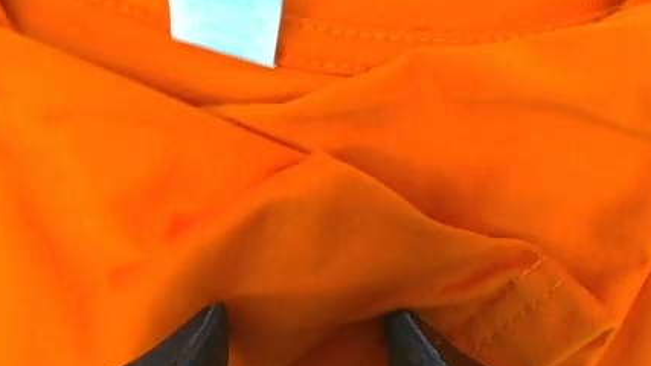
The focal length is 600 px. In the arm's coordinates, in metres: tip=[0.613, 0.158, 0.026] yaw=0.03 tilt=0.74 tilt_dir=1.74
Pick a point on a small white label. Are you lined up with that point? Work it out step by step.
Small white label: pixel (226, 0)
Spot straight below the gripper: (305, 319)
Offset right in the picture ~ -0.016 m
Offset up in the picture ~ 0.075 m
Picture right, in the arm's axes = (cos(yaw), sin(yaw)) = (cos(0.03), sin(0.03)) = (1.000, 0.030)
Picture up, in the arm's axes = (-sin(yaw), cos(yaw)) = (-0.030, 1.000)
Move = offset right * picture right + offset up * picture up = -0.016 * (1.000, 0.030) + 0.075 * (-0.030, 1.000) = (-0.018, 0.075) m
Target = tip + move = (0.613, 0.158) + (-0.018, 0.075) = (0.595, 0.233) m
Length of the move = sqrt((-0.018)**2 + 0.075**2) = 0.077 m
Lined up (within 0.02 m)? 0.077 >= 0.02, so no
